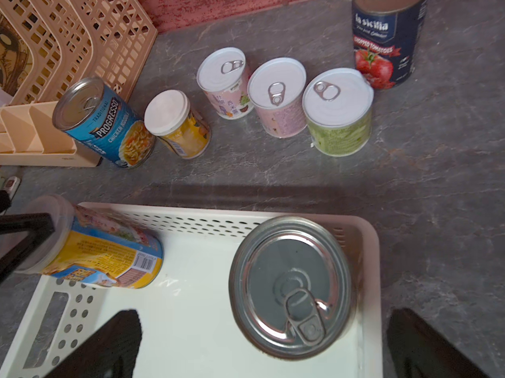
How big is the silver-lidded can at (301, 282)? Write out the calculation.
True span ≈ 8.5 cm
Edge pixels: (234, 316), (346, 260)
Span in pixels = √((346 − 234)² + (316 − 260)²) = 125 px
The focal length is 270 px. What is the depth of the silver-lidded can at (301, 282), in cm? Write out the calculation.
Distance = focal length × true span / span in pixels = 270 × 8.5 / 125 = 18.4 cm
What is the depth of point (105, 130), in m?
0.372
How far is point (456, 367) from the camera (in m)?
0.065
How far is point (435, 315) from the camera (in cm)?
23.9
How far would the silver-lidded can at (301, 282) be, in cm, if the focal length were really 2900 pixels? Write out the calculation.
Distance = focal length × true span / span in pixels = 2900 × 8.5 / 125 = 197.2 cm
